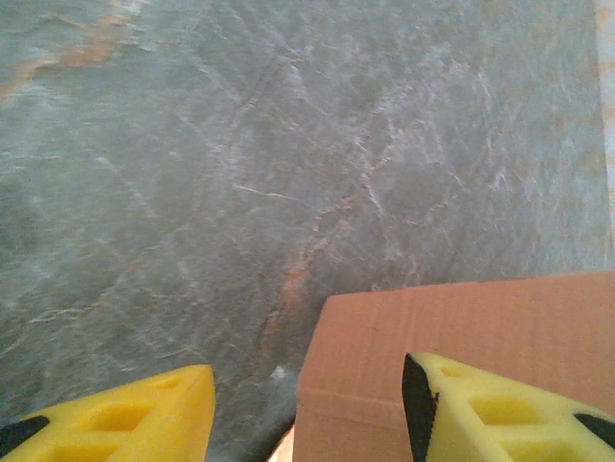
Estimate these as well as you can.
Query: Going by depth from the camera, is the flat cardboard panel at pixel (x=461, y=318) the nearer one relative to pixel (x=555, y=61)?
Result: yes
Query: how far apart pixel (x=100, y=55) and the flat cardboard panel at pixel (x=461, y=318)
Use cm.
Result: ~12.9 centimeters
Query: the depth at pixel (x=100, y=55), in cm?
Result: 10.3 centimeters, roughly.
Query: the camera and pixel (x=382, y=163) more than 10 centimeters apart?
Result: yes
